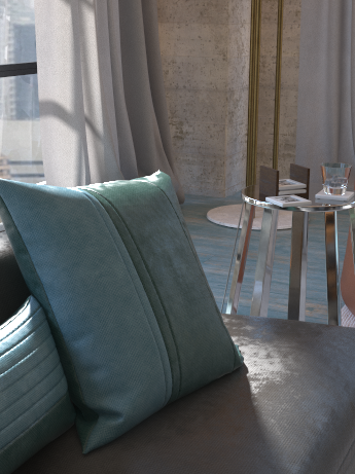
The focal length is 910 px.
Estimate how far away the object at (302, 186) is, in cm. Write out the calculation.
Edge pixels: (259, 193), (351, 197)
Real size ≈ 26.8 cm
Apparent size = √((351 - 259)² + (197 - 193)²) = 92 px
Distance from the camera = focal length × real size / apparent size = 910 × 26.8 / 92 = 265.1 cm
